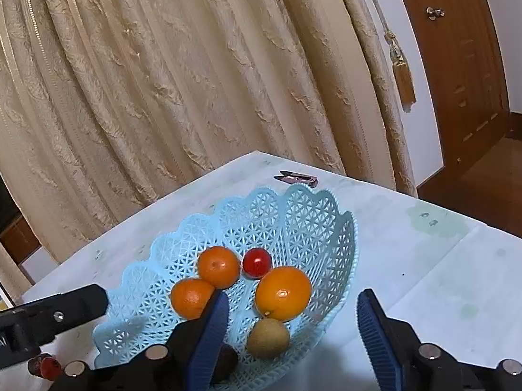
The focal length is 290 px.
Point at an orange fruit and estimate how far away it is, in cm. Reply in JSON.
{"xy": [284, 292], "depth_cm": 18.7}
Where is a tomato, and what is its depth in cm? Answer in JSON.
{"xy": [258, 262], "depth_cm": 24.1}
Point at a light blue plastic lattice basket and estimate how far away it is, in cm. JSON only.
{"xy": [299, 225], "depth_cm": 25.1}
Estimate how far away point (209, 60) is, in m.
0.72
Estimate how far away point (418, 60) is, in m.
1.12
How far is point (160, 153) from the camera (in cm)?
75.2
